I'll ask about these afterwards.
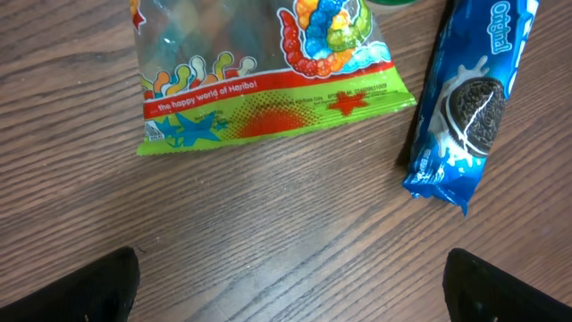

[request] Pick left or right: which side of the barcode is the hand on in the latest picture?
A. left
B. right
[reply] B.
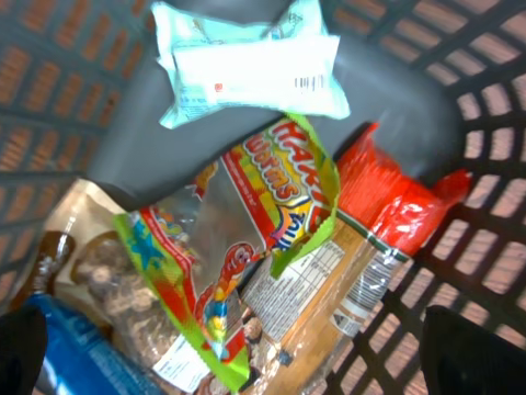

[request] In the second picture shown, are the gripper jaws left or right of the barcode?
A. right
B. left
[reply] B.
